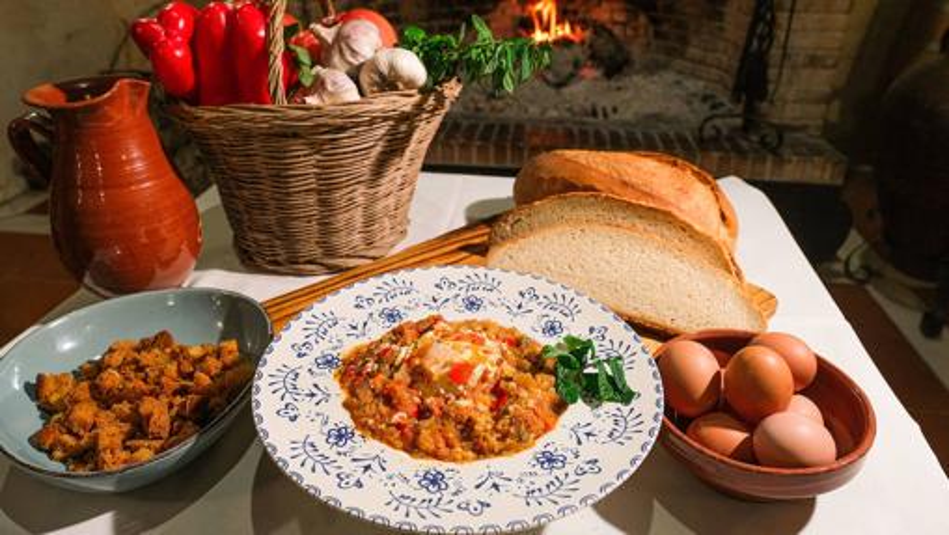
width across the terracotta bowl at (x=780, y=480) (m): 0.147
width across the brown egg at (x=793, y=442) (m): 0.036
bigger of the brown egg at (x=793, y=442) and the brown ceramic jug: brown ceramic jug
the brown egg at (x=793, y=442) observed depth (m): 0.604
